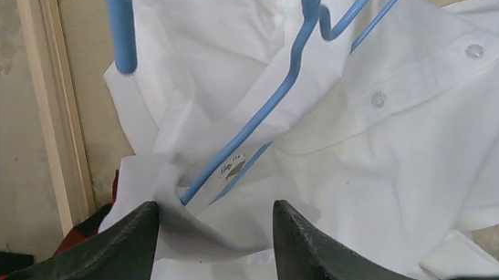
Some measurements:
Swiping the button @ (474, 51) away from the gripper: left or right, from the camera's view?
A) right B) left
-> A)
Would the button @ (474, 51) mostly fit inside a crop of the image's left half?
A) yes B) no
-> B)
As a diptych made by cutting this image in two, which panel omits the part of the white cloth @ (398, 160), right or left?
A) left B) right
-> A)
